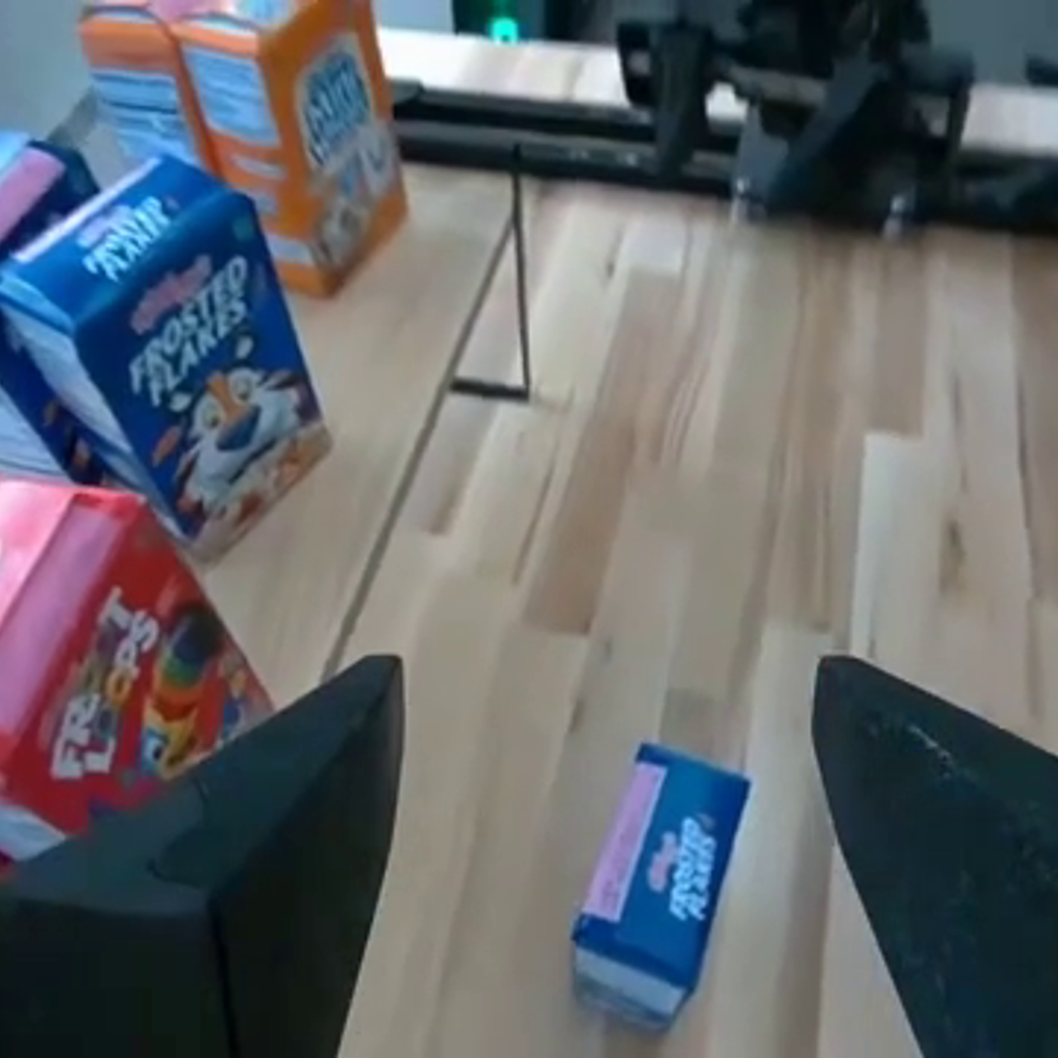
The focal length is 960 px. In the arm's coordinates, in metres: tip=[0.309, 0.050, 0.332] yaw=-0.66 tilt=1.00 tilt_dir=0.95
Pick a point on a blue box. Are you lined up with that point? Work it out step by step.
Blue box: at (653, 883)
Going straight down, the gripper lands: below the picture
Error right in the picture ~ 0.014 m
Error up in the picture ~ 0.047 m
Picture right, in the arm's axes = (cos(yaw), sin(yaw)) = (cos(-0.66), sin(-0.66)) = (0.790, -0.613)
Picture up, in the arm's axes = (-sin(yaw), cos(yaw)) = (0.613, 0.790)
Move = error right * picture right + error up * picture up = 0.014 * (0.790, -0.613) + 0.047 * (0.613, 0.790) = (0.040, 0.029) m
New position = tip + move = (0.309, 0.050) + (0.040, 0.029) = (0.349, 0.079) m
Length of the move = sqrt(0.040**2 + 0.029**2) = 0.049 m
Lined up (within 0.02 m)? 0.049 >= 0.02, so no
